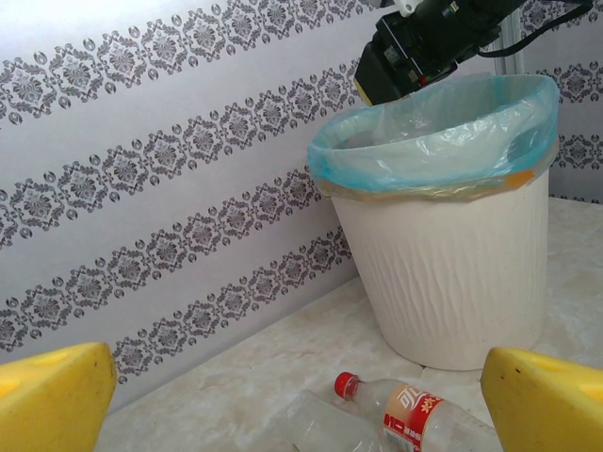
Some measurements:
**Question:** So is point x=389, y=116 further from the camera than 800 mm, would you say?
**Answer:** no

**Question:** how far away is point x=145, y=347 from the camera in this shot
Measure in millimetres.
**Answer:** 589 mm

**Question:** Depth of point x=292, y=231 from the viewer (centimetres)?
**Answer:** 65.5 cm

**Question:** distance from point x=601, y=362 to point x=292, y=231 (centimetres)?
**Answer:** 44.7 cm

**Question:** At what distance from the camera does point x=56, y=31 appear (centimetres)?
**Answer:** 45.8 cm

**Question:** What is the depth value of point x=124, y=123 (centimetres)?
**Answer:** 51.2 cm

